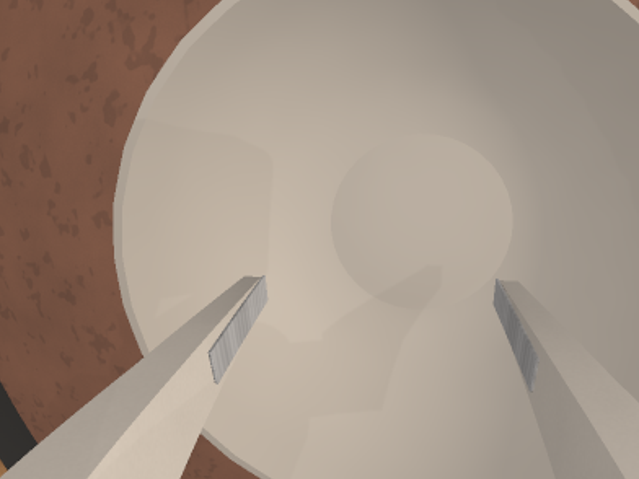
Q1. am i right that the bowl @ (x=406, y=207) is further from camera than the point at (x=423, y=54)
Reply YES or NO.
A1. YES

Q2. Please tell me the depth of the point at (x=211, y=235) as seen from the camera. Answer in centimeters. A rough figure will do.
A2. Estimated at 15 cm.

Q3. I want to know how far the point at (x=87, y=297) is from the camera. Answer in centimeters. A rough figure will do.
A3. It's about 20 cm away.

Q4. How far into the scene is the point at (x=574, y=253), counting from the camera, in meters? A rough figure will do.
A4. I'd estimate 0.14 m.

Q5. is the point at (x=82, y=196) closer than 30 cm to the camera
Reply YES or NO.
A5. YES

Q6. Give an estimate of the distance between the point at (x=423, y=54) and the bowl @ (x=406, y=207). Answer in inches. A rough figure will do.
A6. I get 2 in.

